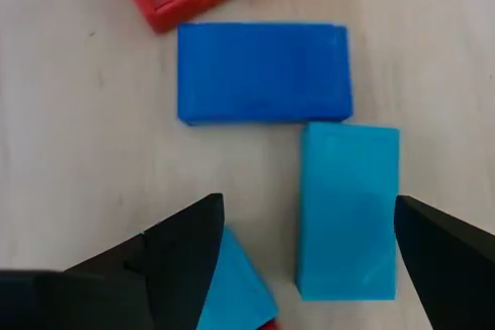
Suppose the robot picks up the darker blue block at (262, 71), then the light blue block at (347, 209). Which way does its hand move between the picks, left or right? Answer: right
After turning the picture upside down, would the light blue block at (347, 209) end up nearer the bottom edge than the darker blue block at (262, 71)? Answer: no
To set a cup at the far right of the pair in the image, next to which object should it go, the darker blue block at (262, 71) or the light blue block at (347, 209)? Answer: the light blue block
